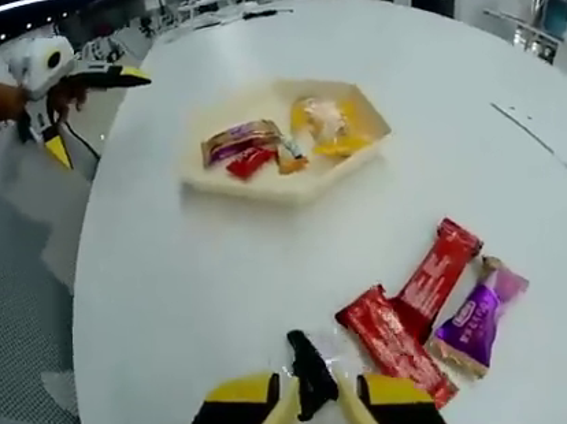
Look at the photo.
1. Is the surface at (388, 4) or the surface at (530, 95) the nearer one?
the surface at (530, 95)
2. How far apart, point to point, are the surface at (333, 63) and the surface at (91, 372), in centimeters?
roughly 54.8 cm
3. Estimate the distance from the camera to the surface at (308, 38). (in centimeters)
roughly 61.8 cm
4. From where this photo was taken, how far away is the surface at (493, 415), in centimeters?
roughly 10.4 cm
5. What's the distance between the surface at (530, 95) and the surface at (308, 38), in centimeters?
roughly 50.9 cm
